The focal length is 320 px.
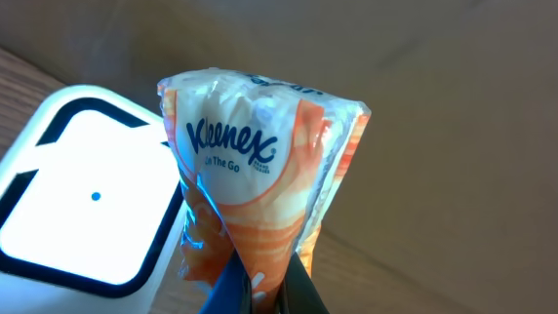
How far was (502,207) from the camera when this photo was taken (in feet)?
1.00

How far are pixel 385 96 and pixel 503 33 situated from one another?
0.240 feet

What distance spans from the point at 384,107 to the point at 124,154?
17.4cm

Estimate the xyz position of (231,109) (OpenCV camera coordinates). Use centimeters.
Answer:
(-1.1, -1.1, 7.4)

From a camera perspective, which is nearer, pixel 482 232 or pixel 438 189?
pixel 438 189

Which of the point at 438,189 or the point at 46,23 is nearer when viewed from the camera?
the point at 46,23

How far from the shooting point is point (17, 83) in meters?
0.21

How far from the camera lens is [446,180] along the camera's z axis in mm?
285

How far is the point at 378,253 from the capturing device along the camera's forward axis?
0.40 m

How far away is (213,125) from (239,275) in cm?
3.6

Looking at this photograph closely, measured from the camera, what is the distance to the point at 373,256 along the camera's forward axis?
393 millimetres

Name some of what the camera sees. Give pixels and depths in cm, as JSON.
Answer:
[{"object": "Kleenex tissue pack", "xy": [255, 179], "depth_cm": 7.4}, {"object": "white barcode scanner", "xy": [67, 210], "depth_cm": 13.9}]

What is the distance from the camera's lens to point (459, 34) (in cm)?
18.1

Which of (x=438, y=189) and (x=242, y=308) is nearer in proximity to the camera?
(x=242, y=308)

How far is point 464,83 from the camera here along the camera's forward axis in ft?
0.67

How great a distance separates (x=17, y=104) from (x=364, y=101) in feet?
0.78

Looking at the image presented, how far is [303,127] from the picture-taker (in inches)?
2.84

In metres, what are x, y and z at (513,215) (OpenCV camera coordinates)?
(0.228, 0.057, 0.312)
